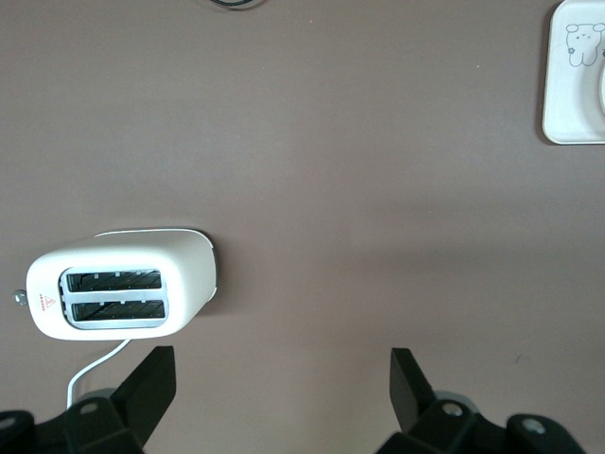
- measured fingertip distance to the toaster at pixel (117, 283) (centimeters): 43.9
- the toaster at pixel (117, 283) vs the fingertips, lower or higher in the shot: higher
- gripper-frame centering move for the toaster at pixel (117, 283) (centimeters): left by 25.8 and down by 4.3
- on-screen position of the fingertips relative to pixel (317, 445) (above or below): above
